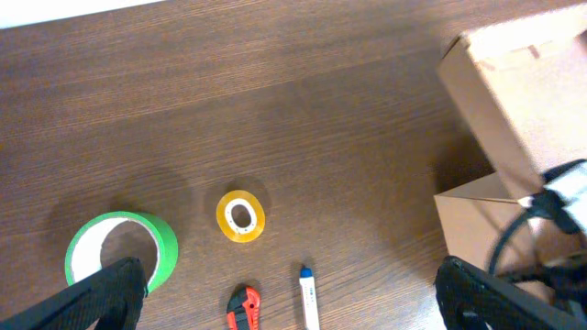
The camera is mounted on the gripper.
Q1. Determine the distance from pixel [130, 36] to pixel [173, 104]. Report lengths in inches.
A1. around 4.2 in

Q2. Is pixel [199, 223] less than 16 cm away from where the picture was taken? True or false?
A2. false

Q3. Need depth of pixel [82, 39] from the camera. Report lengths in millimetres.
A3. around 364 mm

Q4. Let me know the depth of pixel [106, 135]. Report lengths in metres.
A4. around 0.347 m

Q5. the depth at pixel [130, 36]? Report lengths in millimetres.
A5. around 372 mm

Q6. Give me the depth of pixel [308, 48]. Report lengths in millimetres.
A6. around 395 mm

